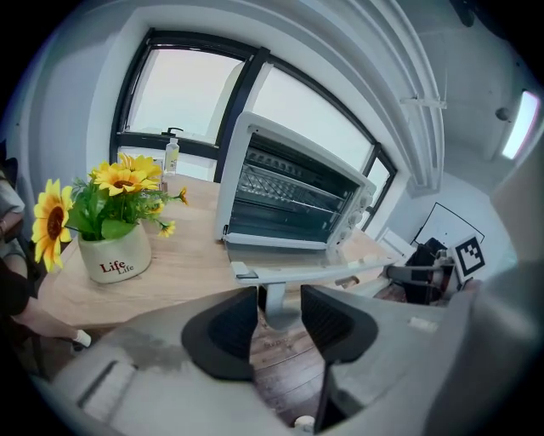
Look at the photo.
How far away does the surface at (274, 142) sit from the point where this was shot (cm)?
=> Approximately 20.9 cm
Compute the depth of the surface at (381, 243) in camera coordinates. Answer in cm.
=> Approximately 102.7 cm
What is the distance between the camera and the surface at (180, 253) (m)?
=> Approximately 0.217 m
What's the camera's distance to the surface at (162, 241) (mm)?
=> Approximately 219 mm
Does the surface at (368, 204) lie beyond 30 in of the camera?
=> No
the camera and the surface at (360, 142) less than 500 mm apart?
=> No
